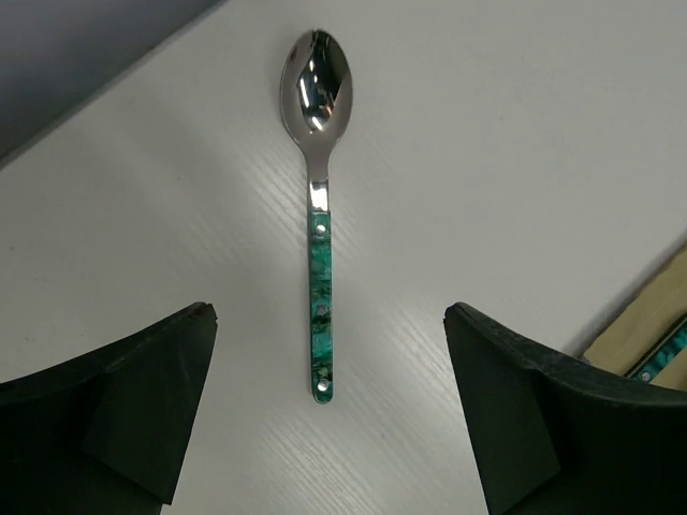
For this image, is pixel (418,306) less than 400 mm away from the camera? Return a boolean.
true
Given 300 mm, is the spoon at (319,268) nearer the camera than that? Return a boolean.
true
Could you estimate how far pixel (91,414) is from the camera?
~79 mm
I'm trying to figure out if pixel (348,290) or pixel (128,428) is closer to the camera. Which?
pixel (128,428)
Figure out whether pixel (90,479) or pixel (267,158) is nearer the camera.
pixel (90,479)
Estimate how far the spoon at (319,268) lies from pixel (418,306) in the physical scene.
~69 mm
